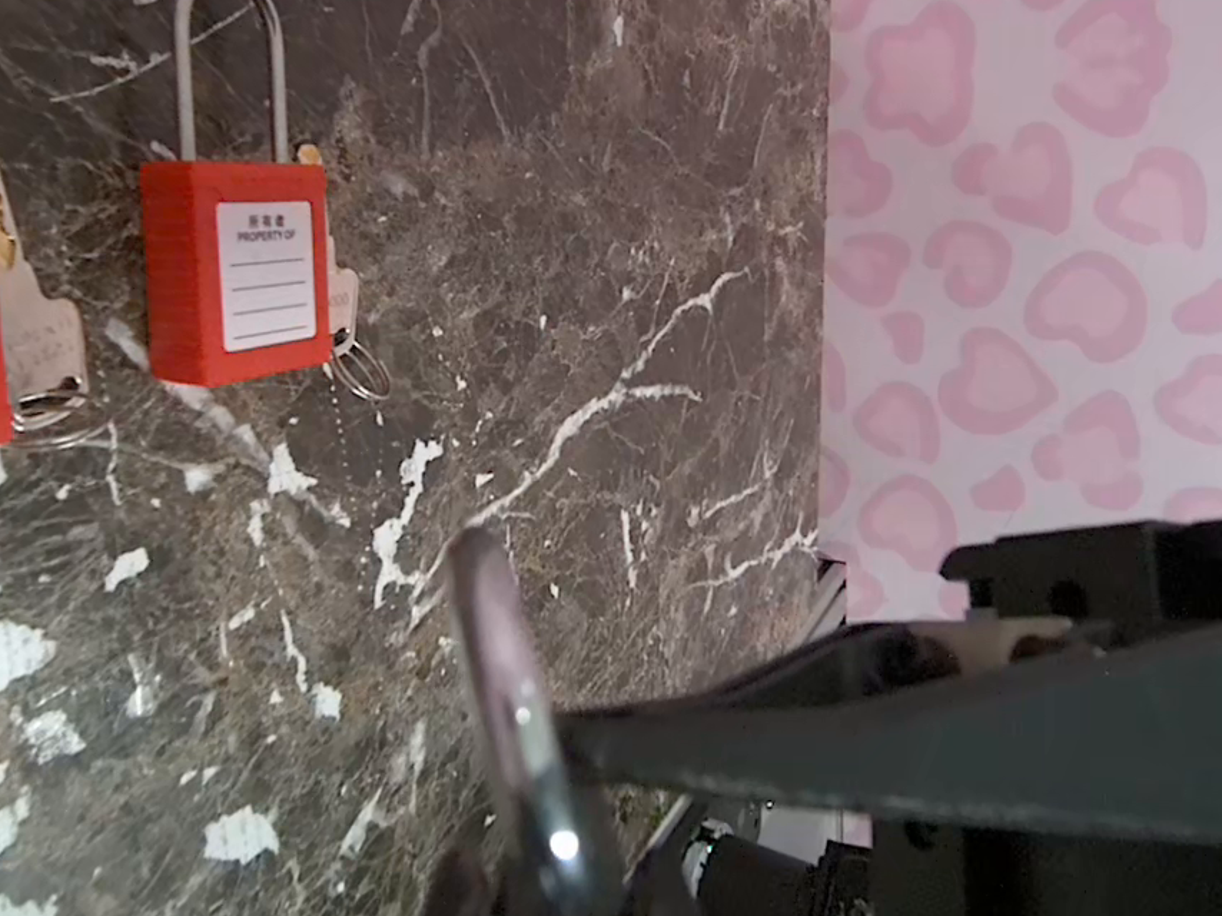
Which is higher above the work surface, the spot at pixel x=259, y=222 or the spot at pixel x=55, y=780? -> The spot at pixel x=259, y=222 is higher.
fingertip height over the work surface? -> The tips are 14.5 cm up.
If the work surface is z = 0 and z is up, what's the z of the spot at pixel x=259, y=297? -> It's 2.0 cm up.
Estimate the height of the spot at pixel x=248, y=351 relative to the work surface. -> It's 2.0 cm up.
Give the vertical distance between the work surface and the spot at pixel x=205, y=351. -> Its height is 1.9 cm.
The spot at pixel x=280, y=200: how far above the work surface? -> Its height is 2.0 cm.
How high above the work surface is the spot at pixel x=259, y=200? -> Its height is 2.0 cm.
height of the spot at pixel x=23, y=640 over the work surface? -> It's 0.0 cm up.
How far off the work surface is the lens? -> The camera is at 19.1 cm.
